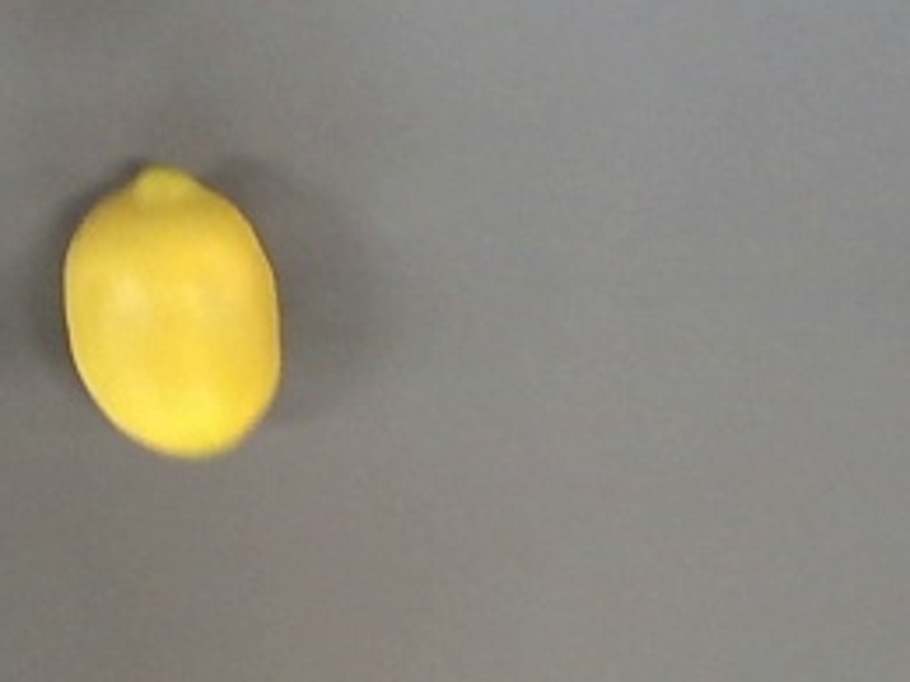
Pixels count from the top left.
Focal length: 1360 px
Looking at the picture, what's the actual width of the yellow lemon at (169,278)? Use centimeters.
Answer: I'd estimate 6.2 centimeters.
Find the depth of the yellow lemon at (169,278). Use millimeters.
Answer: About 392 millimeters from the camera.
